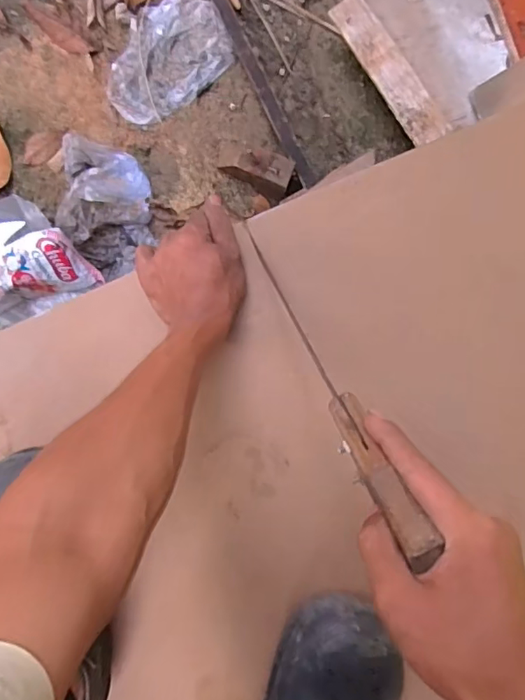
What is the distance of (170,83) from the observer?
2.590 ft

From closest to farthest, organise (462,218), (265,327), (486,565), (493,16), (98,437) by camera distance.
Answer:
1. (486,565)
2. (98,437)
3. (265,327)
4. (462,218)
5. (493,16)

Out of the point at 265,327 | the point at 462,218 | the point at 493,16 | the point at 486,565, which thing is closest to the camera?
the point at 486,565

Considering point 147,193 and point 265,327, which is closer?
point 265,327

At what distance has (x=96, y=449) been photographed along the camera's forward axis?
0.315m

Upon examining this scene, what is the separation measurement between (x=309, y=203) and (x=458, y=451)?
1.129 ft

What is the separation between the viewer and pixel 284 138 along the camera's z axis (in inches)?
30.30

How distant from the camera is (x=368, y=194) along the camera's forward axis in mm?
550

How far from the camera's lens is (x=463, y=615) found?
0.812ft

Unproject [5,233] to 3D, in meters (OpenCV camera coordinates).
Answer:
(-0.369, -0.168, 0.765)

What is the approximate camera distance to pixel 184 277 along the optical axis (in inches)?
18.46

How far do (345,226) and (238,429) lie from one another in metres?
0.232

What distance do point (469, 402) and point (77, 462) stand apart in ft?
1.600

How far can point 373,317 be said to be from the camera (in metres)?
0.592

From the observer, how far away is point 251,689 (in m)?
0.559

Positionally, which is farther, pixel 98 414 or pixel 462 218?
pixel 462 218

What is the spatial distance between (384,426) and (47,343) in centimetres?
35.2

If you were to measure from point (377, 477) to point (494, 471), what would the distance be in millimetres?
409

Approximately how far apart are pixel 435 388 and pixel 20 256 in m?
0.552

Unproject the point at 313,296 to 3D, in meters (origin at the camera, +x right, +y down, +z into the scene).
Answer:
(0.053, -0.055, 0.552)

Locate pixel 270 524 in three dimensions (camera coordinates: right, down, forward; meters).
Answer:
(0.009, 0.174, 0.541)

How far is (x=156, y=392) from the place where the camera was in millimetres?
371

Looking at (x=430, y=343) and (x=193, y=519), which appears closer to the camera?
(x=193, y=519)
